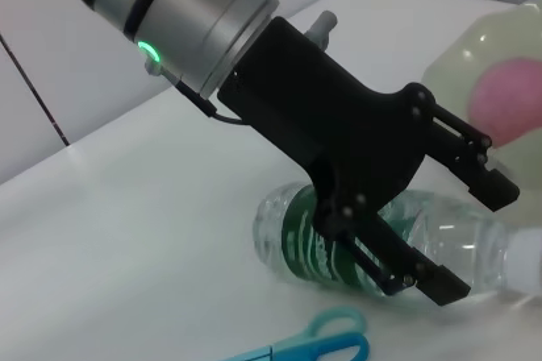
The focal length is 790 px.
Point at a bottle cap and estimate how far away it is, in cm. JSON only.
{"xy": [536, 257], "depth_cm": 38.7}
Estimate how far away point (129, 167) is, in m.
0.749
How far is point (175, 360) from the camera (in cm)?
48.7
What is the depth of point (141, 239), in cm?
62.8
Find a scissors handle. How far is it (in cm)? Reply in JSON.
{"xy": [304, 356], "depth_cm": 43.6}
